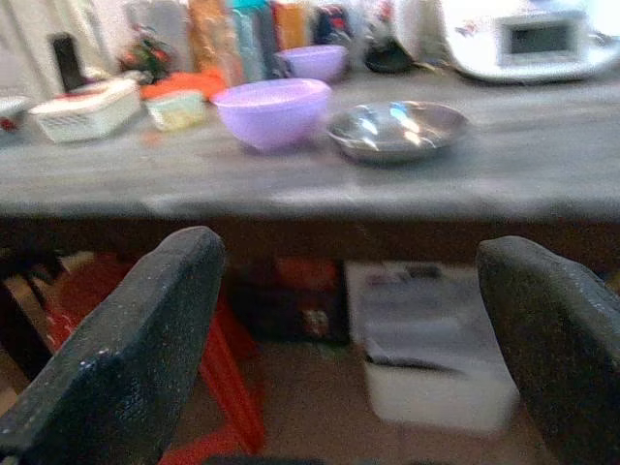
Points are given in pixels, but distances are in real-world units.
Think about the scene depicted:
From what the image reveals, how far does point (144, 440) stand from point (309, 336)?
110.9 cm

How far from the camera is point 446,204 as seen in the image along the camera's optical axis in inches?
12.87

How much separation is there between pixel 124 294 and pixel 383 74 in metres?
0.851

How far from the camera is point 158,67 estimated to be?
0.869 metres

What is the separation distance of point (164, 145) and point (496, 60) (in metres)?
0.523

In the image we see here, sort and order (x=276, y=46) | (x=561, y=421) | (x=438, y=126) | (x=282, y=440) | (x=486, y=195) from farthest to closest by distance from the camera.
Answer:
(x=282, y=440), (x=276, y=46), (x=438, y=126), (x=486, y=195), (x=561, y=421)

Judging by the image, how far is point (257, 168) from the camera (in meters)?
0.437

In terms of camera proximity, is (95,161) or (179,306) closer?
(179,306)

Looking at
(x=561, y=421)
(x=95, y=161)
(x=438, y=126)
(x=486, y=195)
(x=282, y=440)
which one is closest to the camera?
(x=561, y=421)

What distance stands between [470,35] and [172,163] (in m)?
0.507

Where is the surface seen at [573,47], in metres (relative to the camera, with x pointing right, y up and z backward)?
(0.393, 0.267, -0.585)

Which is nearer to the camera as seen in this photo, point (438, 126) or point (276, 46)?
point (438, 126)

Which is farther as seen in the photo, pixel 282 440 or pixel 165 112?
pixel 282 440

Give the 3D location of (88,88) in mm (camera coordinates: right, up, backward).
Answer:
(-386, 242, -688)

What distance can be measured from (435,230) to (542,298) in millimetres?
278

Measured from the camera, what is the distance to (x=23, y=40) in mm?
1010

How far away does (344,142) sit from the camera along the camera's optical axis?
395mm

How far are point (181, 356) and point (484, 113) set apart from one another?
0.539 meters

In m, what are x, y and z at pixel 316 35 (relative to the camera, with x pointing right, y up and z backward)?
(0.015, 0.420, -0.862)

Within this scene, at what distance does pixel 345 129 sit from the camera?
18.39 inches

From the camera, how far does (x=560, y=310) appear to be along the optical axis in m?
0.069

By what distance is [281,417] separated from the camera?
0.950 meters

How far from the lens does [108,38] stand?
1.036 metres
